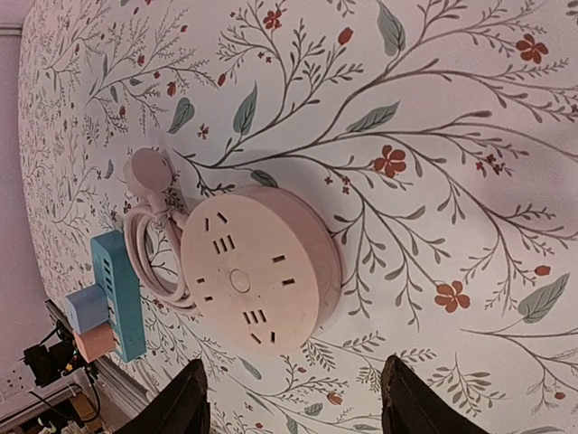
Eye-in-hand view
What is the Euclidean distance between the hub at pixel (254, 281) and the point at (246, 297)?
13 mm
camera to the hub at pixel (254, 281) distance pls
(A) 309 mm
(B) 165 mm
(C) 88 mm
(B)
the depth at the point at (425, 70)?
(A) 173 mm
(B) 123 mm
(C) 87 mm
(B)
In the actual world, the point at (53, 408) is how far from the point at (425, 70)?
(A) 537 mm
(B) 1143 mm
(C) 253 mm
(B)
